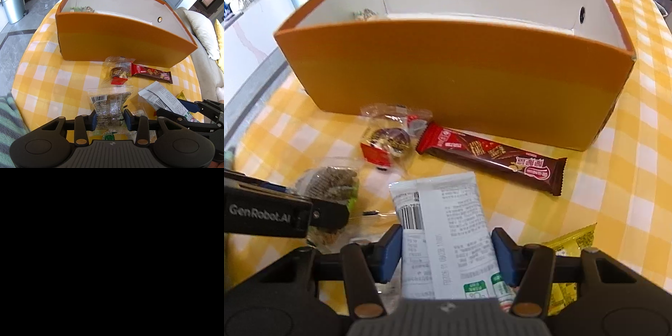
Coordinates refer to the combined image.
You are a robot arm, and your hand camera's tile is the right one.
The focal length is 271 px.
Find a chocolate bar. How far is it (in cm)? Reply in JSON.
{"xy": [492, 156], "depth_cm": 21.8}
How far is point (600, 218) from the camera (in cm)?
19.5
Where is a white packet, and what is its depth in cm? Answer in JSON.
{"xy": [442, 214], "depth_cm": 14.5}
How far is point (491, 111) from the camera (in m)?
0.215
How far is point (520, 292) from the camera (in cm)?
6.5
